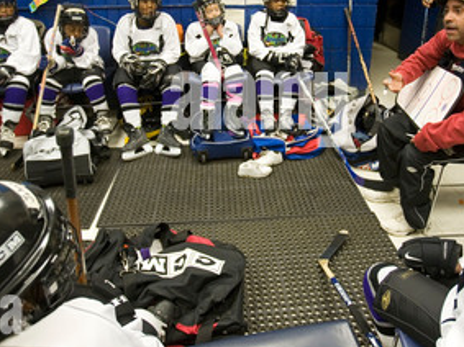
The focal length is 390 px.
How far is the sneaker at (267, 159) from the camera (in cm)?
296.5
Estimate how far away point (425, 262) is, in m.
1.470
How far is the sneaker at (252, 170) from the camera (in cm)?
282.8
